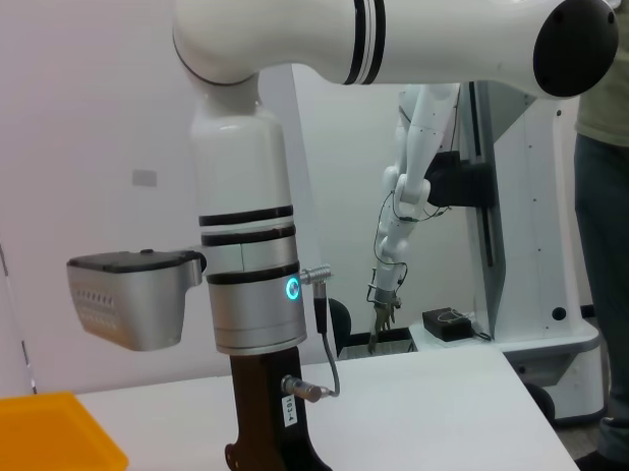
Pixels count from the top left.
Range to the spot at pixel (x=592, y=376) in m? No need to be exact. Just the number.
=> 2.0
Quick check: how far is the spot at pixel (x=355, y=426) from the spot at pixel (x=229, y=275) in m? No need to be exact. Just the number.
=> 0.3
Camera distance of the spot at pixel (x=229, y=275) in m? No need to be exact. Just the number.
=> 0.4
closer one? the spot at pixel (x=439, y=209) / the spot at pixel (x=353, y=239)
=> spot at pixel (x=439, y=209)
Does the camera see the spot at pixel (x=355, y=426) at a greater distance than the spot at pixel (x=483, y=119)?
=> no
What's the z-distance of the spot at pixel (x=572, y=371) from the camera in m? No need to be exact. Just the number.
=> 2.0
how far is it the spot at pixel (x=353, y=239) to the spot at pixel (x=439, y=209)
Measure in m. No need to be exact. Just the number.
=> 0.5
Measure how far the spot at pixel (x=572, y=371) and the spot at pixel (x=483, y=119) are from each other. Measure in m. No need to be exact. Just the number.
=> 0.9
